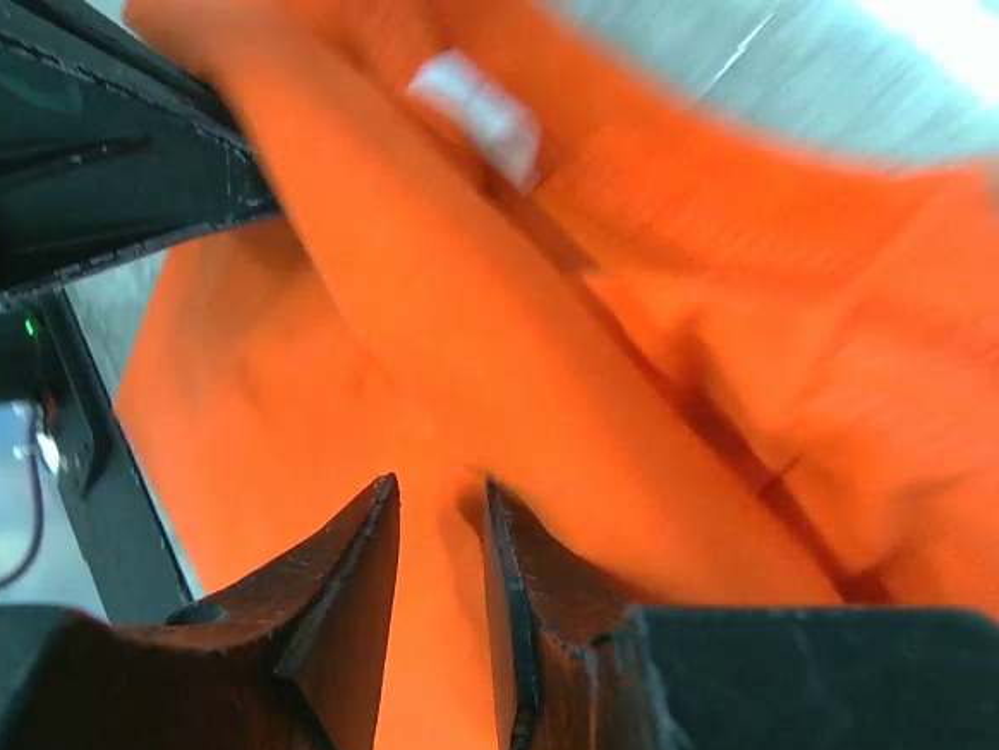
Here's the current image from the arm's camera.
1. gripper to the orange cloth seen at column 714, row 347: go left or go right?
Right, no doubt.
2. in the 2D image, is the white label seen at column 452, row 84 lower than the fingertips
No.
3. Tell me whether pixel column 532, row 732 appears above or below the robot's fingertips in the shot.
Pixel column 532, row 732 appears below the robot's fingertips in the shot.
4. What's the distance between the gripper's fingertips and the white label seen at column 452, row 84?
Looks like 8.5 centimetres.
